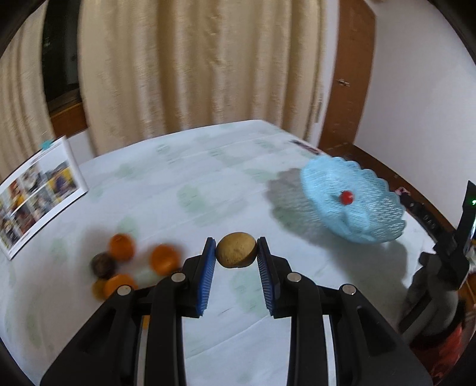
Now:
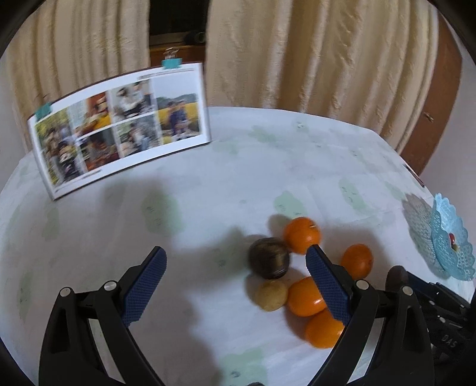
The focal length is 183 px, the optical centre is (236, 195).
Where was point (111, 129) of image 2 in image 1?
[25, 203]
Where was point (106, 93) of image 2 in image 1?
[17, 180]
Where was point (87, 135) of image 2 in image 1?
[15, 211]
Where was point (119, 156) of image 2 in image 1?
[35, 220]
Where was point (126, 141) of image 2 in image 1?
[37, 208]
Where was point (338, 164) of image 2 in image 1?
[186, 173]
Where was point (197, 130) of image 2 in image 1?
[75, 186]
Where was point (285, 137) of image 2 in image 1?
[143, 165]
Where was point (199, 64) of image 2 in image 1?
[63, 138]
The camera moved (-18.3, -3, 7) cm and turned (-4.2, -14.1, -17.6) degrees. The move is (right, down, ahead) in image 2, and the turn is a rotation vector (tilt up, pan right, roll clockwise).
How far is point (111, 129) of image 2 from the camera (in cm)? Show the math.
In image 1: (25, 203)
Lens distortion: too large to triangulate
Estimated depth ≈ 20.5 cm
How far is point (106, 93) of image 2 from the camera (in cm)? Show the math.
In image 1: (17, 180)
Lens distortion: too large to triangulate
Estimated depth ≈ 17.7 cm
